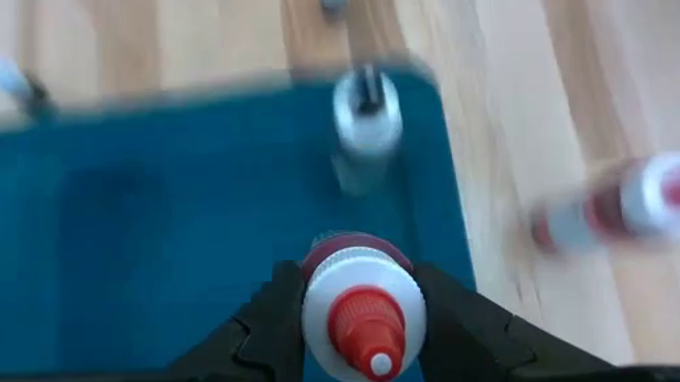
What is the depth value of the spot at (x=179, y=57)? Give it in millimeters.
Answer: 297 mm
which is deeper the spot at (x=122, y=142) or the spot at (x=296, y=283)
Answer: the spot at (x=122, y=142)
How much is the distance from the spot at (x=179, y=57) to the spot at (x=516, y=243)? Give it in millimeters.
Answer: 254 mm
I'd like the distance from the camera to the spot at (x=436, y=376). Give it in millimeters.
Answer: 84 mm
For the spot at (x=36, y=246) and the spot at (x=545, y=9), which is farther from the camera?
Answer: the spot at (x=545, y=9)
Depth to the spot at (x=516, y=243), please. Give it in millimeters.
Answer: 263 mm
